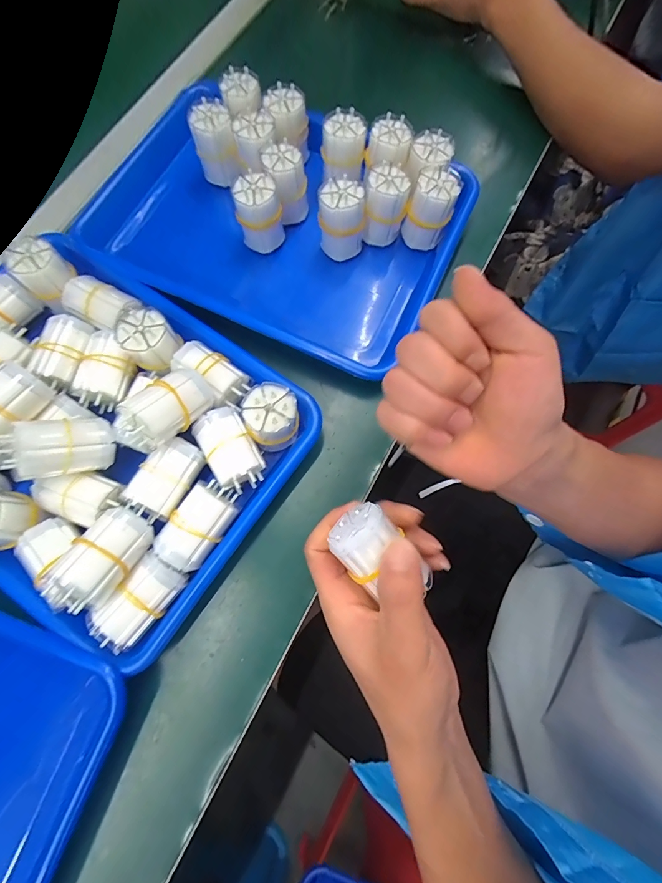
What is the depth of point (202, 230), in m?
0.356
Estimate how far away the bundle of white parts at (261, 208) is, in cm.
34.4
